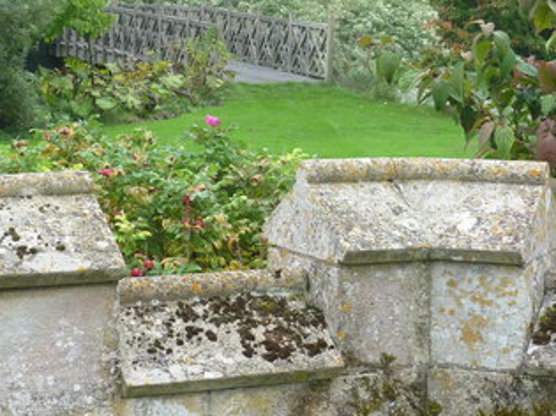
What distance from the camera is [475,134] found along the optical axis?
14.6 ft

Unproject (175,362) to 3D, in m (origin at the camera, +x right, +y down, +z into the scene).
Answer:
(-0.24, 0.36, 2.93)

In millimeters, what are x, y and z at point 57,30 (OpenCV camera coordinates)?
(-4534, -3644, 25760)

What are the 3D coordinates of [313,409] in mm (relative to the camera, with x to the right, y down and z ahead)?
(85, 492, 3116)

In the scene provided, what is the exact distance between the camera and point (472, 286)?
124 inches

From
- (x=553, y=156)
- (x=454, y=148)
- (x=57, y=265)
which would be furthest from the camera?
(x=454, y=148)

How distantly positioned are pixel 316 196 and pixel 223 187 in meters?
1.82

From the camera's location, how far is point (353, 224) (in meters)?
3.11

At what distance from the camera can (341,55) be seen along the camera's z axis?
24034 millimetres

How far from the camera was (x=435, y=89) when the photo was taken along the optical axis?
3.93 meters

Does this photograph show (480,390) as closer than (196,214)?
Yes

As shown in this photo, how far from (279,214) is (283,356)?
45cm

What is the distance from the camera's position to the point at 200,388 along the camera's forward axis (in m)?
2.95

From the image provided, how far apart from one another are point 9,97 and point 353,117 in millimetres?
5407

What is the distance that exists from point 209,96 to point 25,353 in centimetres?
1804

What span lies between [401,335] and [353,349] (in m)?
0.13

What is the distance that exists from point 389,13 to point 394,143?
1166 centimetres

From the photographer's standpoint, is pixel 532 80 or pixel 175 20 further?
pixel 175 20

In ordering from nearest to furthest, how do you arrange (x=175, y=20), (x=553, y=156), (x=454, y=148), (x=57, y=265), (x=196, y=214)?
(x=57, y=265) < (x=553, y=156) < (x=196, y=214) < (x=454, y=148) < (x=175, y=20)

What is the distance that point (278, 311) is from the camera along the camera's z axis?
3.14 meters

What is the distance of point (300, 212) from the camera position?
3219 millimetres

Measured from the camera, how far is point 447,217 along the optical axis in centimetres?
318

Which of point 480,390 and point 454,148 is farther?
point 454,148
